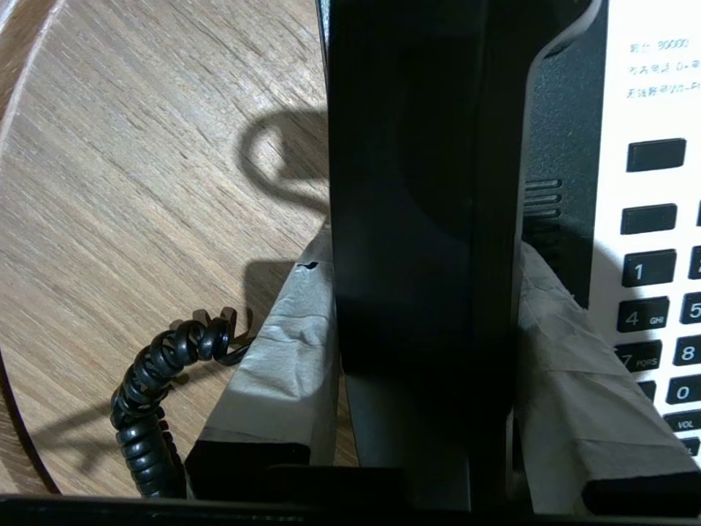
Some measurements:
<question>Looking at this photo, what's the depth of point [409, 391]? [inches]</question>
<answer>4.7</answer>
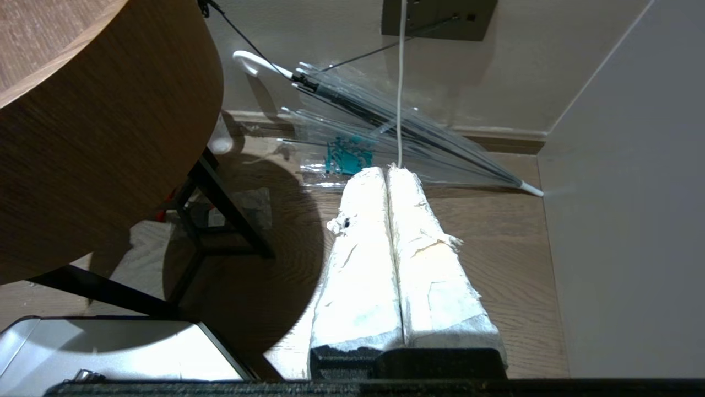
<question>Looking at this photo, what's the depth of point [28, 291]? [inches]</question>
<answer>29.2</answer>
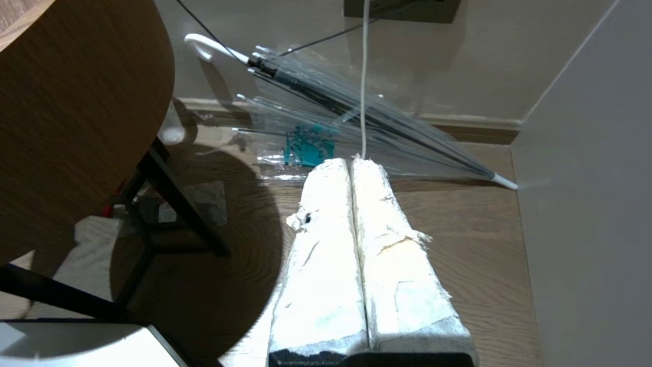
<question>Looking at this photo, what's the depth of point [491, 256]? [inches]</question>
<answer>28.4</answer>
